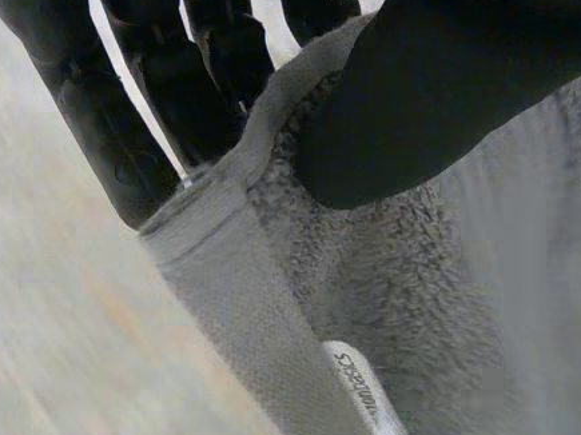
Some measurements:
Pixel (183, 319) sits 552 mm from the camera.
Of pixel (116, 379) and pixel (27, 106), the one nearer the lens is pixel (116, 379).
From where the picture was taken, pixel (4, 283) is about 570 mm away.
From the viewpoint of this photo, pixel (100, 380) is 530 mm away.
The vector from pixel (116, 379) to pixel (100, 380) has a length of 16 mm.
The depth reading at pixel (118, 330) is 548 mm.
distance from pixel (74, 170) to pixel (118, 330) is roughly 202 mm
